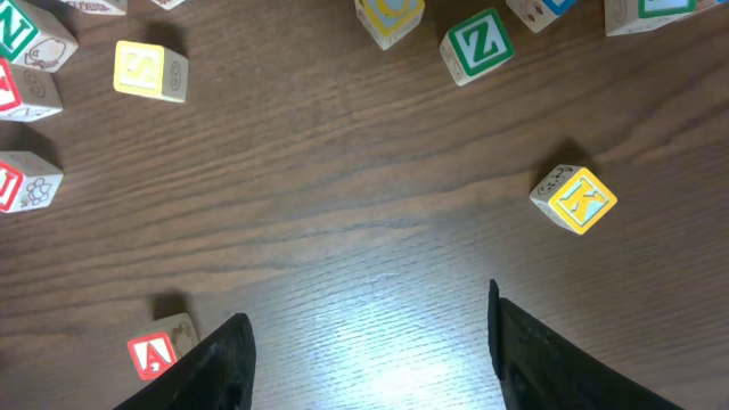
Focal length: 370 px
1. Horizontal alignment with the yellow block located at (140,57) requires moving which way, left or right? Reply in plain English.
With the gripper as reference, the yellow block located at (140,57) sits to the left.
2. How much more forward travel do the fingers need to be level with the yellow block located at (140,57)? Reply in plain English.
The yellow block located at (140,57) lies ahead of the gripper tips, along the gripper axis, by 16.1 cm.
